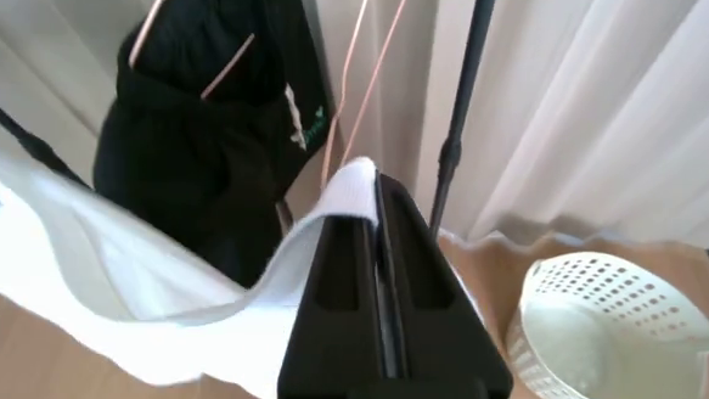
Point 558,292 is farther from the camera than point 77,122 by thirty-four centimetres.
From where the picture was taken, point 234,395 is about one hundred twenty-one centimetres away.
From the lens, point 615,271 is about one hundred nine centimetres away.
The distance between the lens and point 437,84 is seventy-four centimetres.
